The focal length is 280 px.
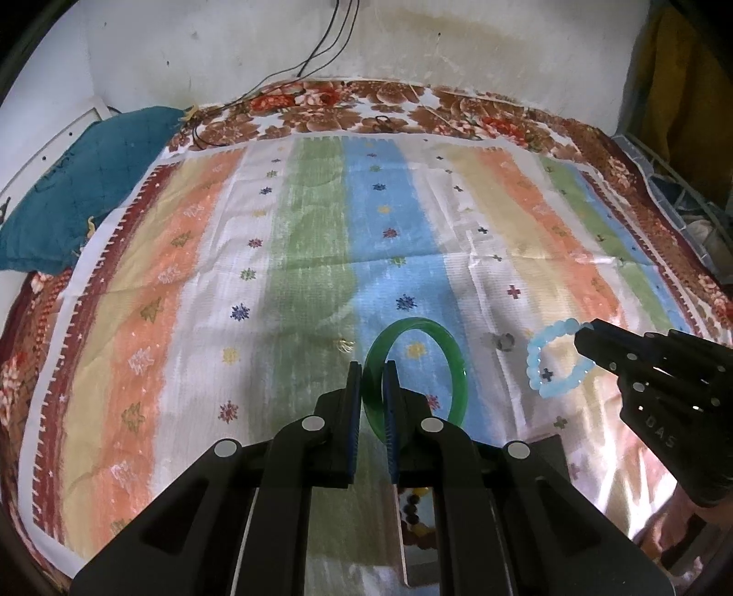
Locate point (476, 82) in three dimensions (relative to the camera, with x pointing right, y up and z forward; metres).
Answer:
(0.345, 0.726, 0.670)

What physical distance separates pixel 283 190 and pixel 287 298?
0.219 metres

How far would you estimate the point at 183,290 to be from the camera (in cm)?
29.6

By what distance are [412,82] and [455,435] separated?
942 mm

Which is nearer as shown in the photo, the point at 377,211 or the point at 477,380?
the point at 477,380

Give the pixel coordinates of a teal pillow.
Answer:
(78, 197)

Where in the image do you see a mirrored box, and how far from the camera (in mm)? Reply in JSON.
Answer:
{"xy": [417, 527], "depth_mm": 175}

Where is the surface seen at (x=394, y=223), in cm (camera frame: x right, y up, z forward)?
(3.2, 11.3, 38.6)

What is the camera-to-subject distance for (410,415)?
0.276 ft

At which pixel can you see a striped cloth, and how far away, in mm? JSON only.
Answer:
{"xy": [298, 275], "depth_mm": 326}

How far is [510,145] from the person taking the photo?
23.71 inches

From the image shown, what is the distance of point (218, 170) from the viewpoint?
464 mm

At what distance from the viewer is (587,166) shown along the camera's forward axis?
2.094ft

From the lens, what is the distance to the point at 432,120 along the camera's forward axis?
626 millimetres

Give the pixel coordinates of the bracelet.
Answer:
(536, 367)

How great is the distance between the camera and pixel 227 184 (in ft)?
1.414

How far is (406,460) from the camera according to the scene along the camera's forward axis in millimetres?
67

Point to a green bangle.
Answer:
[451, 362]

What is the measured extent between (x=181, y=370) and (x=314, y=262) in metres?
0.202

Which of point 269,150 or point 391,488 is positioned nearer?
point 391,488

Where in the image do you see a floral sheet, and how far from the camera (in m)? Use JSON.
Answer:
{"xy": [390, 110], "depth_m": 0.635}

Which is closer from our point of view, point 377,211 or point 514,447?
point 514,447

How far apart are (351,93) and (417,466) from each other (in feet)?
2.931
